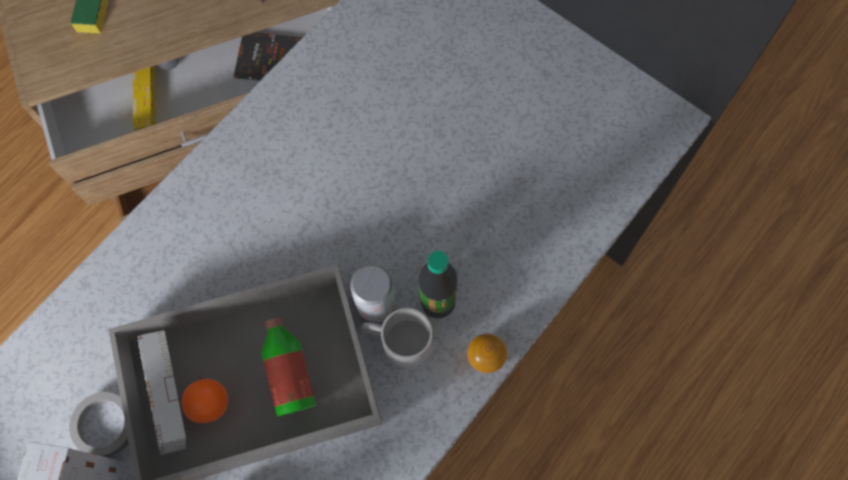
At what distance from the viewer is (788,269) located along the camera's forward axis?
2441 mm

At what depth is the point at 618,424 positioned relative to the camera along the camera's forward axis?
231.3 cm

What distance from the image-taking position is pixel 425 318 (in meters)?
1.422

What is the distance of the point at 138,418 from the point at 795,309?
5.781 feet

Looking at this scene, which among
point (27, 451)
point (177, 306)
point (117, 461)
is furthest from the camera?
point (177, 306)

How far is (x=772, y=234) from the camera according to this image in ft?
8.117

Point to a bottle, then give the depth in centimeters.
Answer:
[286,369], 138.7 centimeters

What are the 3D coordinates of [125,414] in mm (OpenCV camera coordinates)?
(-463, 271, 1381)

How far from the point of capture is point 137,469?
135.4 cm

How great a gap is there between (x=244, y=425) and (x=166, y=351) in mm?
177

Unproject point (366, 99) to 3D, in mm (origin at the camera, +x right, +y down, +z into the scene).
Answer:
(-106, -258, 1635)

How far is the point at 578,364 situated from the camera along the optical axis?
2.366 m

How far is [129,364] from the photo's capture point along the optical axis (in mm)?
1458

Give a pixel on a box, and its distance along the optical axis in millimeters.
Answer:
(162, 392), 1364 millimeters

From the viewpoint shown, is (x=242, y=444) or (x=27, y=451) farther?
(x=242, y=444)

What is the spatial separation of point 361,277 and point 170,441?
1.243ft

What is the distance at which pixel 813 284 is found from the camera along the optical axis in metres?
2.426

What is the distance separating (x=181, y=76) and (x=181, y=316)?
851 millimetres

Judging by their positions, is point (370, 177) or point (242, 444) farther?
point (370, 177)
